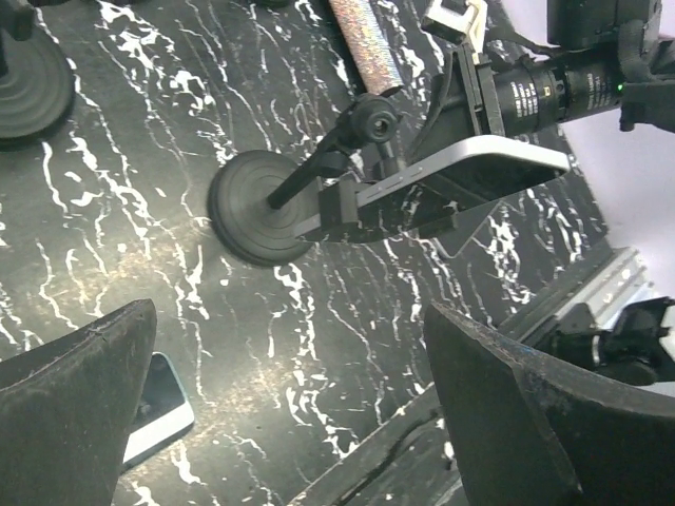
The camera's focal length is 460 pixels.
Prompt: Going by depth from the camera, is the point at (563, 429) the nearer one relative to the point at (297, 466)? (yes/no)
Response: yes

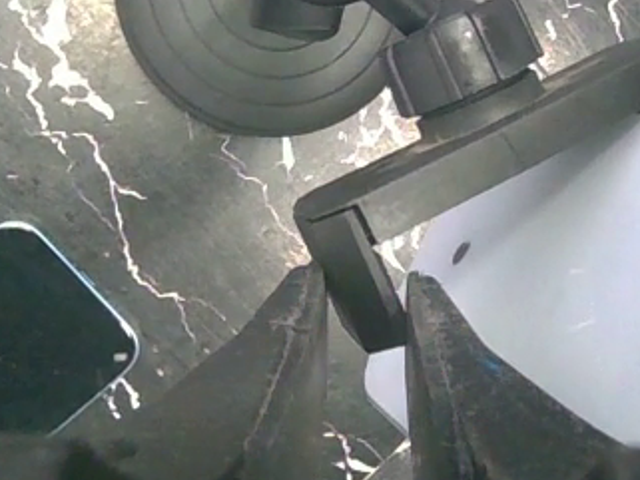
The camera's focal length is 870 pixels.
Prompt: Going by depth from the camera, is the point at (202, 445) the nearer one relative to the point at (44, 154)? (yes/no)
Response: yes

